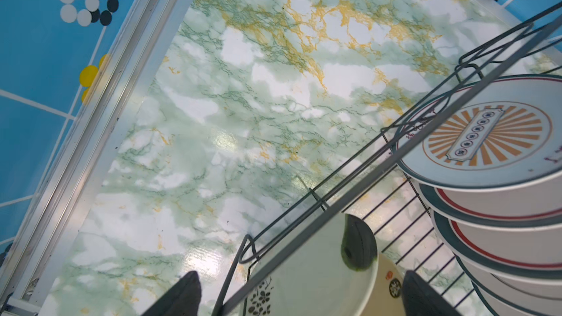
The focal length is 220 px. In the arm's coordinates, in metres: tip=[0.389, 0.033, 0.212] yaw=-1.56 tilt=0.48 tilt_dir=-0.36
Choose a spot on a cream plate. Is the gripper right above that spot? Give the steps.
Cream plate: pixel (529, 129)
Where the gripper would land: (267, 193)
Offset right in the picture ≈ 0.230 m
Offset up in the picture ≈ 0.071 m
Picture right, in the arm's axes = (cos(yaw), sin(yaw)) = (cos(-1.56), sin(-1.56)) = (0.011, -1.000)
Picture up, in the arm's axes = (-sin(yaw), cos(yaw)) = (1.000, 0.011)
Move = offset right · picture right + offset up · picture up = 0.230 · (0.011, -1.000) + 0.071 · (1.000, 0.011) = (0.074, -0.229) m
Target = tip + move = (0.389, 0.033) + (0.074, -0.229) = (0.463, -0.196) m
Length of the move = √(0.074² + (-0.229)²) = 0.241 m
Lined up (within 0.02 m)? 0.241 ≥ 0.02, so no
